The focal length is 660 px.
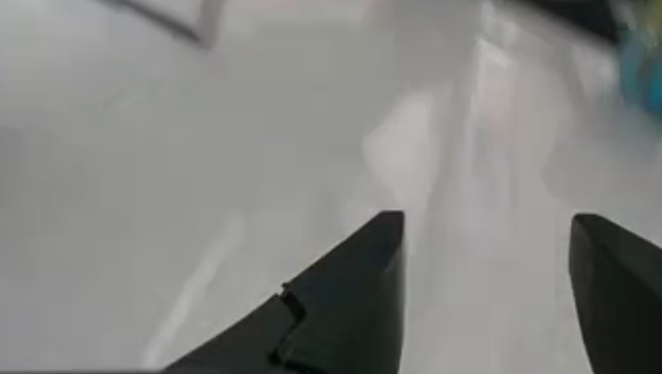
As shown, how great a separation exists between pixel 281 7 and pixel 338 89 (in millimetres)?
99

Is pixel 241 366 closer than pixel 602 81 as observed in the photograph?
Yes

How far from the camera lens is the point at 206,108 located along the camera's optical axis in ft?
1.269

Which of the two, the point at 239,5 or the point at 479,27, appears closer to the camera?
the point at 239,5

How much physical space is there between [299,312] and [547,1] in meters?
0.668

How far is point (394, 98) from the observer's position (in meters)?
0.448

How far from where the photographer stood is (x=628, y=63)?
0.566 m

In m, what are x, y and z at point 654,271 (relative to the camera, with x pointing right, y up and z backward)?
(0.040, -0.011, -0.078)

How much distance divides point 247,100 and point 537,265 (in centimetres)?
19.8

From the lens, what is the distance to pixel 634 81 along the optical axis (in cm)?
56.5

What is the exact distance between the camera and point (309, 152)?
38.4cm

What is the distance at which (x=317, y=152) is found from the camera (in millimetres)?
385

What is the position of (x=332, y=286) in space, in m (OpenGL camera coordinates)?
(0.000, -0.011, -0.079)

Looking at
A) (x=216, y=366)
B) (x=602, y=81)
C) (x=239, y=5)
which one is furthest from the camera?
(x=602, y=81)

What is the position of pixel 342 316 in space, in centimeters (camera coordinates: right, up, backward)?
(0.1, -1.4, -7.1)

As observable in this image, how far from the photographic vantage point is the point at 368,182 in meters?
0.379

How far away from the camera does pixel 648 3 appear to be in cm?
54.6

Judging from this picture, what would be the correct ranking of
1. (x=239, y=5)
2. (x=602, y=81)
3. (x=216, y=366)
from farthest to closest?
(x=602, y=81) > (x=239, y=5) > (x=216, y=366)

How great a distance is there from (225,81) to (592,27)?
1.405ft

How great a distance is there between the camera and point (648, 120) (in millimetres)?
541

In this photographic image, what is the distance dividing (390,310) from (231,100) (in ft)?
1.064
